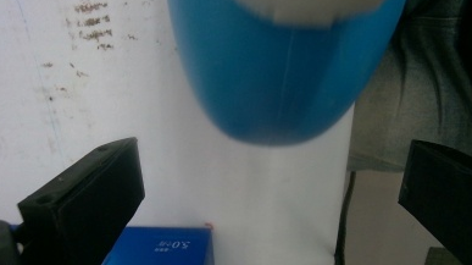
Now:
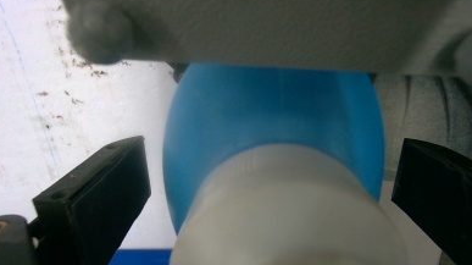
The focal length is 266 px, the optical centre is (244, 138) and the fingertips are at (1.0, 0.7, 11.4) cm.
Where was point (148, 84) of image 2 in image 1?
[153, 60]
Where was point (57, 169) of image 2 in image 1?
[58, 142]
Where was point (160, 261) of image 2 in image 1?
[158, 238]
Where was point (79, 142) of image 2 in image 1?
[82, 115]
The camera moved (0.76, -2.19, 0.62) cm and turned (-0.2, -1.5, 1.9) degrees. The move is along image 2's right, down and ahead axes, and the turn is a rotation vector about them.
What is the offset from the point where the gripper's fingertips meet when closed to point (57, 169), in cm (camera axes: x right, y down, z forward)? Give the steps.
Same point in image 1: (58, 142)
Lens distortion: small
Without the rotation = (58, 142) rotated by (0.2, 1.5, -1.9) degrees = (68, 147)
Parallax in y = 147 - 169 = -22 px
Pixels from centre = 147 - 138 = 9 px
Depth = (focal length * move down - pixels from centre * move ahead) / parallax = (266 * (-2.19) - 9 * 0.62) / (-22) = (-582.54 - 5.58) / (-22) = -588.12 / (-22) = 26.7 cm
Right of the camera: about -18.9 cm
Down from the camera: about 3.1 cm
From the fingertips = (right, down, depth) - fingertips = (-18.9, 3.1, 26.7) - (1.0, 0.7, 11.4) = (-19.9, 2.4, 15.3) cm
Between the fingers? no
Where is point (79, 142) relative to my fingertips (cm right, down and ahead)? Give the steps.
Same point in image 1: (82, 115)
Lens distortion: small
Without the rotation = (82, 115) rotated by (0.2, 1.5, -1.9) degrees = (91, 120)
Parallax in y = 120 - 142 = -22 px
Pixels from centre = 120 - 138 = -18 px
Depth = (focal length * move down - pixels from centre * move ahead) / parallax = (266 * (-2.19) - (-18) * 0.62) / (-22) = (-582.54 - (-11.16)) / (-22) = -571.38 / (-22) = 26.0 cm
Right of the camera = (x - centre x) * depth / focal length = (79 - 244) * 26.0 / 266 = -16.1 cm
Down from the camera = (y - centre y) * depth / focal length = (142 - 138) * 26.0 / 266 = 0.4 cm
From the fingertips = (right, down, depth) - fingertips = (-16.1, 0.4, 26.0) - (1.0, 0.7, 11.4) = (-17.1, -0.3, 14.6) cm
Between the fingers? no
